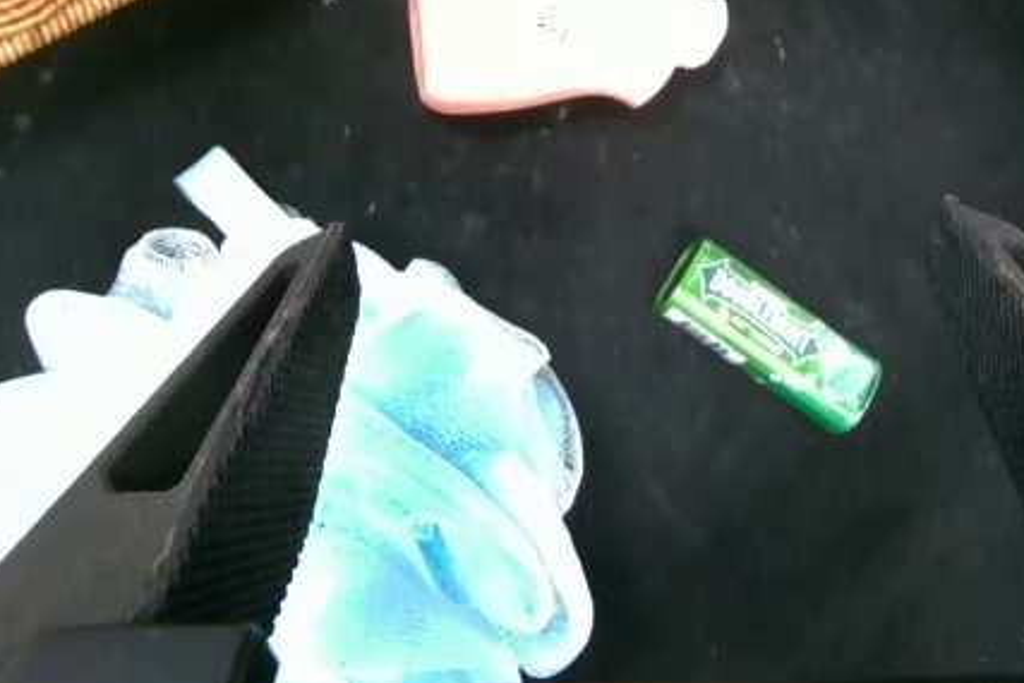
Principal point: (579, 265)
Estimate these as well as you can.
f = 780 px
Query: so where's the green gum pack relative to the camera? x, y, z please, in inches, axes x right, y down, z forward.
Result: (1.9, 0.5, 10.4)
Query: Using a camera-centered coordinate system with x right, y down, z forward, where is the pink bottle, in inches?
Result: (-0.5, -3.1, 10.1)
